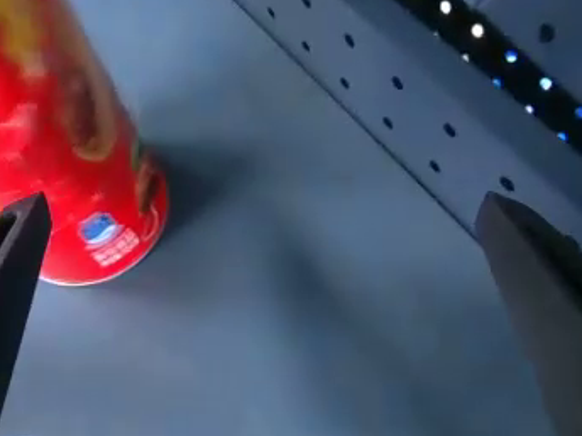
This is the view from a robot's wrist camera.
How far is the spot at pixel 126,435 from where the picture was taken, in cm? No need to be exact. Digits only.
19
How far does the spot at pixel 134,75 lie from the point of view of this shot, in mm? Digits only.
252
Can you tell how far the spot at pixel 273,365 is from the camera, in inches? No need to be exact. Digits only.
8
